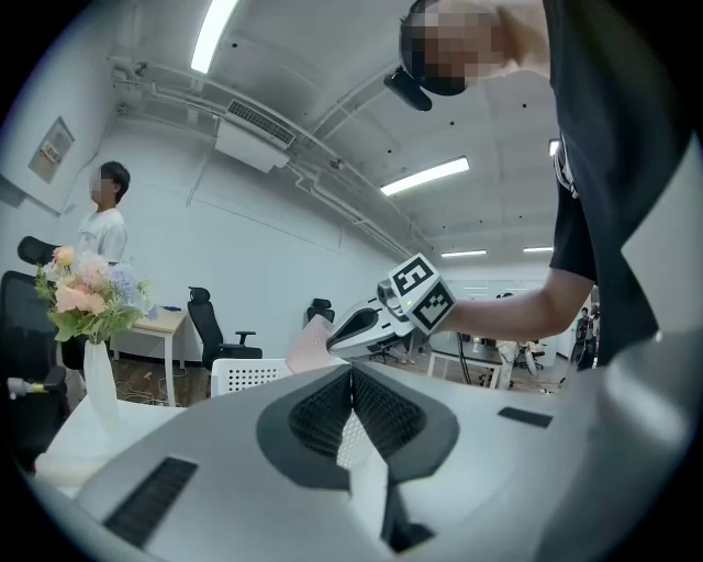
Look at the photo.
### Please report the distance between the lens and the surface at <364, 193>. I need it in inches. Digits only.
124.8

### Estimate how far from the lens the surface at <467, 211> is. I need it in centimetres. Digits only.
356.5

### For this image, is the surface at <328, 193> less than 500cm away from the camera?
Yes

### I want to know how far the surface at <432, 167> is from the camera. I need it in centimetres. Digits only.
166.5

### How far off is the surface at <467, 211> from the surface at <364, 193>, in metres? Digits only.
2.743

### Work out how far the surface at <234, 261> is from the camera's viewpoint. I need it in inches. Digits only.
81.4

